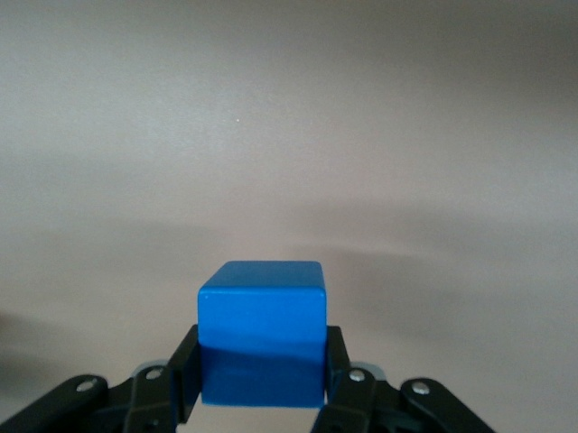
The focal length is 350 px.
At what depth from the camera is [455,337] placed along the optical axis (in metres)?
0.32

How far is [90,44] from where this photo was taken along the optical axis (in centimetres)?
30.5

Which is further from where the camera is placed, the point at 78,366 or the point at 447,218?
the point at 78,366

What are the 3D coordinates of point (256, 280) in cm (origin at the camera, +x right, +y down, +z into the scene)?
(-1.4, 2.6, 14.5)

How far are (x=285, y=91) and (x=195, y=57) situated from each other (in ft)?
0.27

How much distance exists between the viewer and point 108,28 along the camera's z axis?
0.30 m

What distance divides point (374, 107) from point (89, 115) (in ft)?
0.83

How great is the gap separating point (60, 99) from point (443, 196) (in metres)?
0.35

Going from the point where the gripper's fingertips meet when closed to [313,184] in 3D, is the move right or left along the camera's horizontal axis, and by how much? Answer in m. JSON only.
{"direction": "right", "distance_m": 0.031}

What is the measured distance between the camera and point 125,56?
304mm

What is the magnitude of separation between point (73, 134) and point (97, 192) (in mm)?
56

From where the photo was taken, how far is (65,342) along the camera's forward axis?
0.35 metres

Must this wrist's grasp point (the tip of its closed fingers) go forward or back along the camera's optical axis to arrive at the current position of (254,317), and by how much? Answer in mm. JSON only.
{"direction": "back", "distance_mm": 29}

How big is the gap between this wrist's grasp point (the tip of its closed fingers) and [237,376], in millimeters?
29

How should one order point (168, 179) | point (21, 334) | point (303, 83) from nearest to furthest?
1. point (303, 83)
2. point (168, 179)
3. point (21, 334)

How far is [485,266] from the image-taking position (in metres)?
0.30

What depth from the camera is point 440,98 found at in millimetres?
289

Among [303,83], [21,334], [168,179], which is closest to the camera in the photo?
[303,83]

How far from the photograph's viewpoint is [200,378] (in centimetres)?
14.1

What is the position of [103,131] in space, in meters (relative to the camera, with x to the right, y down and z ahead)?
(-0.171, -0.079, 0.315)

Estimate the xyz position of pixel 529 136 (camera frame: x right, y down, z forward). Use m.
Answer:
(0.198, -0.068, 0.287)

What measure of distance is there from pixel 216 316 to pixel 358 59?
0.24m

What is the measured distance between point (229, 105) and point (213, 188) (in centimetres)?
7.4

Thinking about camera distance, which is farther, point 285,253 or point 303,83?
point 285,253

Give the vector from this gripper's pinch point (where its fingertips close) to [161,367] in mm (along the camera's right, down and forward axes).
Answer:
(-34, -8, -45)

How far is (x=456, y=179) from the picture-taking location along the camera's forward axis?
0.974 feet
